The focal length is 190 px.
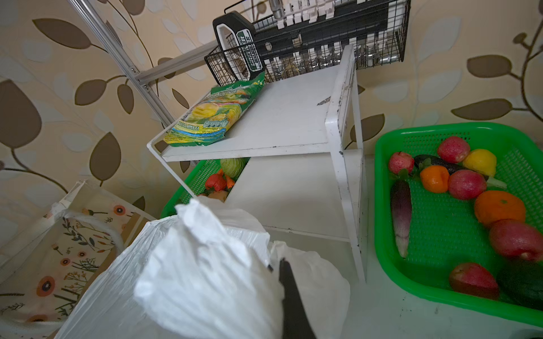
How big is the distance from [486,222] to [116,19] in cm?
107.5

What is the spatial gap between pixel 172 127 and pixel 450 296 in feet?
1.557

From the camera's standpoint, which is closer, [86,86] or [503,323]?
[503,323]

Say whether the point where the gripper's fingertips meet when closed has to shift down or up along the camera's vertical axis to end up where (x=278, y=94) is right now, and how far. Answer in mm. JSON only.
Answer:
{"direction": "up", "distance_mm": 160}

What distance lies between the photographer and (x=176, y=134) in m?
0.296

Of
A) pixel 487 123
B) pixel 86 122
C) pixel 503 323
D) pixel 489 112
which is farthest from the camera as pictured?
pixel 86 122

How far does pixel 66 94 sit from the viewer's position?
21.97 inches

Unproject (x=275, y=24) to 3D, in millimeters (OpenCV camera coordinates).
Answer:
(-5, -235, 339)

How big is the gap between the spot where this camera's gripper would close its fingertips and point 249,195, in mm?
341

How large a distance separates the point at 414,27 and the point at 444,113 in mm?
222

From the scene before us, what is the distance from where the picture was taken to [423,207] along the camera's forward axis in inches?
17.01

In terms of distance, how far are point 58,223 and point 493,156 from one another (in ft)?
2.924

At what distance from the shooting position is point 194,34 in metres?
0.552

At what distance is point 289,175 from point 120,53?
72.9cm

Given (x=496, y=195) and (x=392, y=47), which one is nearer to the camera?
(x=392, y=47)

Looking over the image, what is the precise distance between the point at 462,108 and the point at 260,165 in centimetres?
51.8

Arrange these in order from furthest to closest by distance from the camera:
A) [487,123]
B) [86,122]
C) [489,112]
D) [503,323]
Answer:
[86,122] > [489,112] > [487,123] > [503,323]

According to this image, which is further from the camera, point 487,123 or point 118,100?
point 118,100

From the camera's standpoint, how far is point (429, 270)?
35.2 centimetres

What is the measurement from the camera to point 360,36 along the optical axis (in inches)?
11.87

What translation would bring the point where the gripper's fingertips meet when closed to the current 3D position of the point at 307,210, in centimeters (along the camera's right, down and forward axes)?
(5.5, 2.8, 25.1)

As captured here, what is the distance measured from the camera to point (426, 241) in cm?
38.6

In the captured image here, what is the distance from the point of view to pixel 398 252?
379 mm

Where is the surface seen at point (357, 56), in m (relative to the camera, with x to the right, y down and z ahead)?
(0.133, -0.171, 0.322)

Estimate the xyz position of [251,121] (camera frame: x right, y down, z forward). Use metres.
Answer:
(-0.040, -0.059, 0.278)

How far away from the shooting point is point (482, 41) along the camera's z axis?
38.2 cm

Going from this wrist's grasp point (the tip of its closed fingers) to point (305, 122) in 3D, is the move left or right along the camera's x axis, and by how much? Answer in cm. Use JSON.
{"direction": "right", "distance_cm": 3.2}
